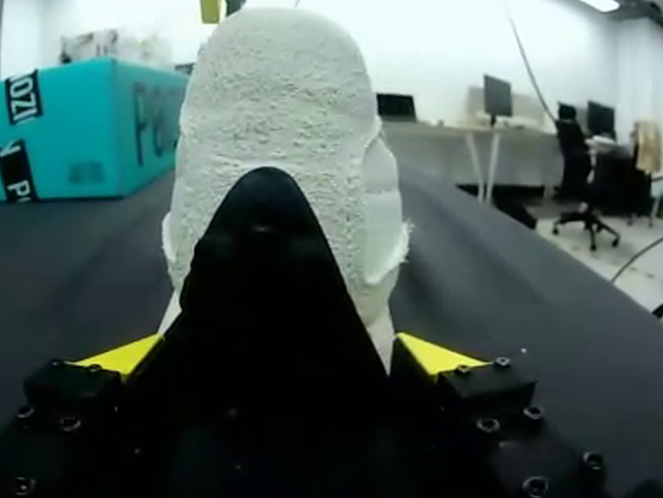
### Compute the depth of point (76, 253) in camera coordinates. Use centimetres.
Somewhere near 20.9 cm.

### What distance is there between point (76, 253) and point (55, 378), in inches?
Around 7.9 in, point to point.

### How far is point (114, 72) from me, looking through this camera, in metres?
Point (114, 72) sits about 0.295 m away.

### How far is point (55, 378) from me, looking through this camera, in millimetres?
Its depth is about 53 mm.

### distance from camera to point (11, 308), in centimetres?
About 13.7 cm from the camera.

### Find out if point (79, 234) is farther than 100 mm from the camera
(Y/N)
Y

